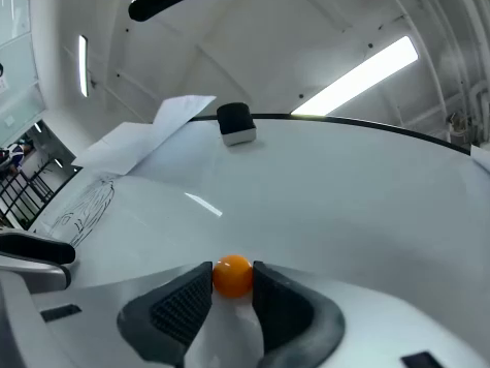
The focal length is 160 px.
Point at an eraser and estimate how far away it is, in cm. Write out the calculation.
Location: (236, 121)
Opposite edges: (218, 127), (253, 119)
Size in the image = sqrt((253 - 218)^2 + (127 - 119)^2) = 36 px
True size: about 5.3 cm
Distance from the camera = focal length * true size / size in the image = 160 * 5.3 / 36 = 23.6 cm
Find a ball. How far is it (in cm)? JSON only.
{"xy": [234, 277], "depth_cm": 10.4}
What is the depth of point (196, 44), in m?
1.739
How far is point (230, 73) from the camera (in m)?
1.927
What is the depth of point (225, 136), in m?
0.225
